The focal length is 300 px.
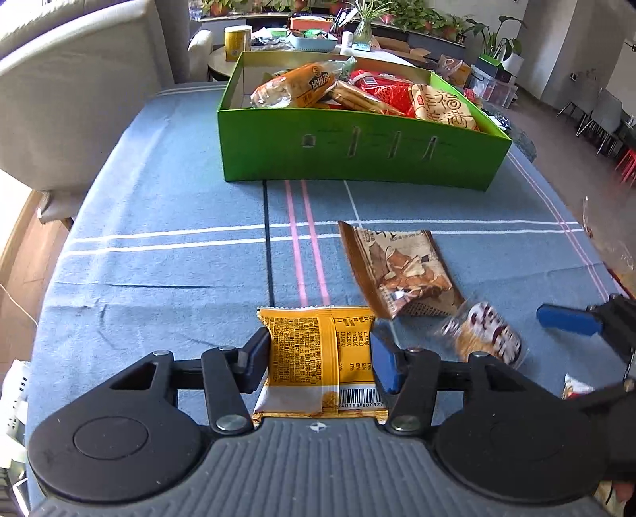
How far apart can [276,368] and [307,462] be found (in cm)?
8.4

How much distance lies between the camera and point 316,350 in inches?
5.18

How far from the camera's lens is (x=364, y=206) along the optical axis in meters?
0.243

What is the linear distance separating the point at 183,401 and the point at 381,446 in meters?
0.125

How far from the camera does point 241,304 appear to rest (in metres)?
0.179

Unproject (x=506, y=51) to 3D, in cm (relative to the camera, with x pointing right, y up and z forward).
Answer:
(185.9, 212.8, 191.7)

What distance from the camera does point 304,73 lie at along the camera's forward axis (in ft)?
0.676

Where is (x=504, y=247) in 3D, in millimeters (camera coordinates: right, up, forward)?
(172, 18, 236)

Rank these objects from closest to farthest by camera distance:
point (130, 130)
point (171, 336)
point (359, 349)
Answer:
point (359, 349) → point (171, 336) → point (130, 130)

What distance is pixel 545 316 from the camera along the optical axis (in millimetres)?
179

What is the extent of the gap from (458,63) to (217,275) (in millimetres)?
2858

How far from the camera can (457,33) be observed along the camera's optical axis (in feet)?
6.257

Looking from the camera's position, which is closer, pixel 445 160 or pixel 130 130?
pixel 445 160

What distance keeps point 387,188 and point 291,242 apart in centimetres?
11.1

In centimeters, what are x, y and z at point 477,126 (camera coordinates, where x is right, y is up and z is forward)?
(16.5, 14.6, 25.4)

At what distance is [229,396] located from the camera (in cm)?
7.1

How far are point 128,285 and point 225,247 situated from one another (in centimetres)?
7.6

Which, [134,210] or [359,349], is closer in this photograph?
[359,349]

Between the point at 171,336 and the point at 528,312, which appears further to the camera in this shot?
the point at 528,312

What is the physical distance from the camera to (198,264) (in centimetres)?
19.3

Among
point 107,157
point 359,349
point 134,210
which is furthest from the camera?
point 107,157

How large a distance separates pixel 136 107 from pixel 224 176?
0.417 meters

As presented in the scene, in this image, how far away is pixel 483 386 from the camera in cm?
6.9
